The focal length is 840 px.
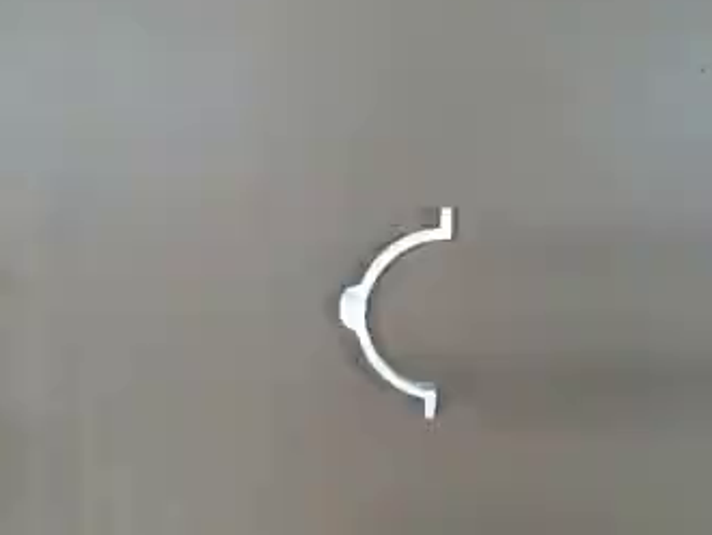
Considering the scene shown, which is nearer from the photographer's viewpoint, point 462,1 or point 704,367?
point 462,1

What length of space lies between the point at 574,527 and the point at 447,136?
1.015ft

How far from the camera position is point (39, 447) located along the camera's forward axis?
24.17 inches

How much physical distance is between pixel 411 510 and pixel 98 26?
0.417 meters

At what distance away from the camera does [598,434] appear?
627 millimetres

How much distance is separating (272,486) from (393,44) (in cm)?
33.3

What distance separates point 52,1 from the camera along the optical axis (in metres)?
0.576

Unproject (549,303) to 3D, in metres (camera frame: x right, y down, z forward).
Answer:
(0.139, 0.027, 0.614)

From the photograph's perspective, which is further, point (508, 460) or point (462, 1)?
point (508, 460)

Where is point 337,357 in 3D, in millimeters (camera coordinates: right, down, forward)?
(-14, 66, 614)

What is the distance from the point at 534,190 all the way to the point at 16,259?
375 millimetres

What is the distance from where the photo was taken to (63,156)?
23.19 inches

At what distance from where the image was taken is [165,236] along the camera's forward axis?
1.965 ft

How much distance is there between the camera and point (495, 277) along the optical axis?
2.004 ft

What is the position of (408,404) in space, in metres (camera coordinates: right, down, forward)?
(0.038, 0.102, 0.619)

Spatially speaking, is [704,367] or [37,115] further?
[704,367]

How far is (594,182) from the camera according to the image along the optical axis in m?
0.605

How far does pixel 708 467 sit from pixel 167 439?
1.336 feet

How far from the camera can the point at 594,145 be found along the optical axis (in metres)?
0.602

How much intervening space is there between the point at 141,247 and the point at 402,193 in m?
0.191

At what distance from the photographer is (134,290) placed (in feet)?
1.977
